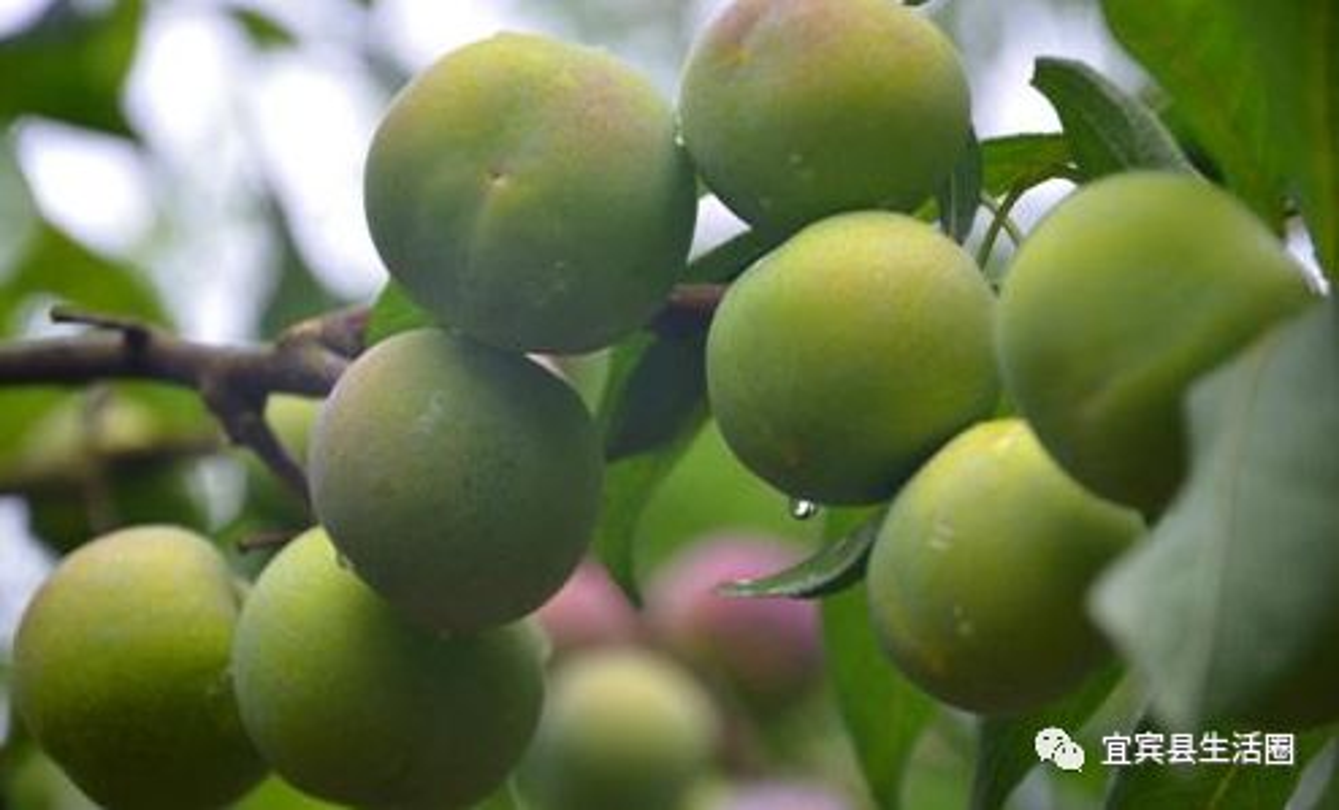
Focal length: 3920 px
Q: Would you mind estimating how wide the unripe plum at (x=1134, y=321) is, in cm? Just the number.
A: 3.8
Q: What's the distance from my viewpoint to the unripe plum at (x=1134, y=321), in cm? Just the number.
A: 46.6
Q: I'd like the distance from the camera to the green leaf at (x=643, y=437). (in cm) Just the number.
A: 61.4
